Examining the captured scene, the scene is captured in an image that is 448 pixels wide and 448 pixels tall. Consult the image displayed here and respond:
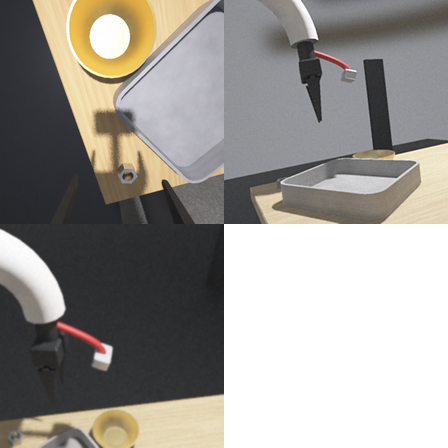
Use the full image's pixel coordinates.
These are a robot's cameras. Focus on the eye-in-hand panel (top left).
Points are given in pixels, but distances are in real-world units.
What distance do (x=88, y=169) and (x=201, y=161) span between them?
116.9cm

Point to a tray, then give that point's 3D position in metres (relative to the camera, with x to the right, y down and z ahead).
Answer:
[203,88], at (0.153, -0.040, 0.251)

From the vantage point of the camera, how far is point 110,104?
0.246m

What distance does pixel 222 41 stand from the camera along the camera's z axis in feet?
0.759

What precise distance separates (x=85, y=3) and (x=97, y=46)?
5.3cm

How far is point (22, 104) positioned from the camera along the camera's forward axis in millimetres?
1078

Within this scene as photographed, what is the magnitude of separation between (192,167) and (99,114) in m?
0.207

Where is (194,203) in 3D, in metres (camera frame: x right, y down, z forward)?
(0.327, 0.367, 0.600)

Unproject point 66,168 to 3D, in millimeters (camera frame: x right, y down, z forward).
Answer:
(-411, 504, 1278)

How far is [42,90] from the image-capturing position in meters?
1.063

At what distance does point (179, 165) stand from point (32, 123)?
1.138 m

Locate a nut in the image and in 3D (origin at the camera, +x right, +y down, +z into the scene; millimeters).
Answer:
[128, 176], at (31, 126, 284)

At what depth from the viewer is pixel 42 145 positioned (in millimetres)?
1193

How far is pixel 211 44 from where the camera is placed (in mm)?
231

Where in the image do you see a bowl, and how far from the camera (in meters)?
(111,30), 0.210 meters

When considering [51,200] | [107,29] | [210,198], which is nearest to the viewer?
[107,29]

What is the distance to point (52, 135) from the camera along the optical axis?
3.850 feet

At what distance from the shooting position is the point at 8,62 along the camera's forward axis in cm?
98.4

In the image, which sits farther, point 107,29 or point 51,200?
point 51,200
